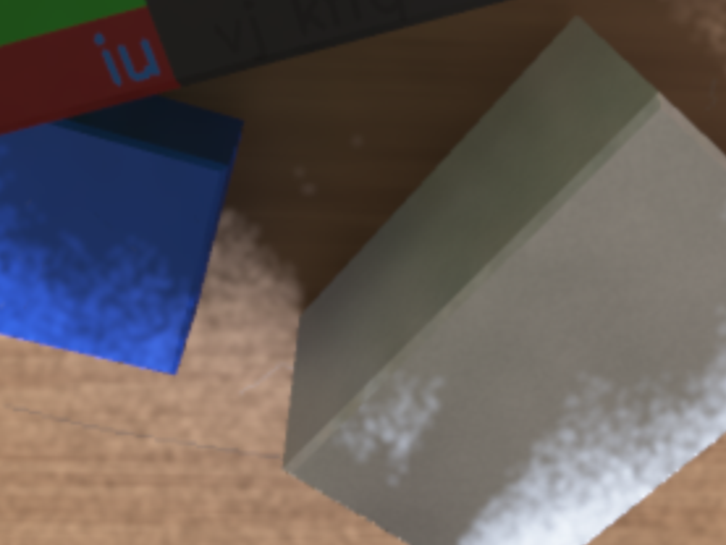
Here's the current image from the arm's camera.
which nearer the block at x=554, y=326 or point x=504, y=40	The block at x=554, y=326
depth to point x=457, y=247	111 millimetres
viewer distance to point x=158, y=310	126 millimetres
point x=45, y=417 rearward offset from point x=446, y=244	47 millimetres
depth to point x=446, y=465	114 millimetres
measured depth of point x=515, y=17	127 millimetres
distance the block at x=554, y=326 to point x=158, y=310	57 millimetres
